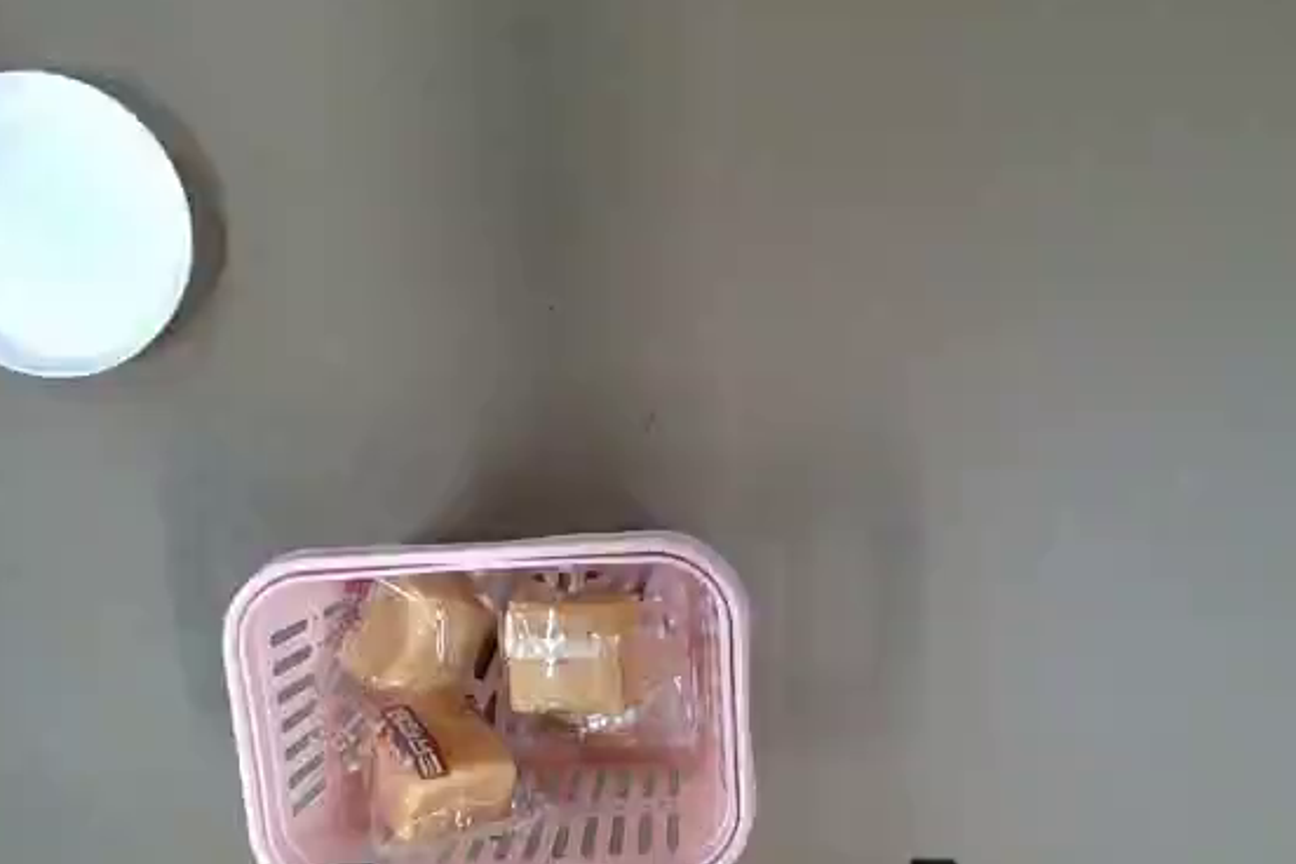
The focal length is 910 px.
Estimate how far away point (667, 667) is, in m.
0.634
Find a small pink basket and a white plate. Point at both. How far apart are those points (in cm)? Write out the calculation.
Small pink basket: pixel (618, 827), depth ≈ 56.4 cm
White plate: pixel (71, 221), depth ≈ 57.5 cm
Gap in the image plane ≈ 51.9 cm
Depth gap = 57.5 − 56.4 = 1.1 cm
Straight-line distance = √(gap in the image plane² + depth gap²) = √(51.9² + 1.1²) = 51.9 cm
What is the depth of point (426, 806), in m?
0.525
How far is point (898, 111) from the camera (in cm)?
57.3
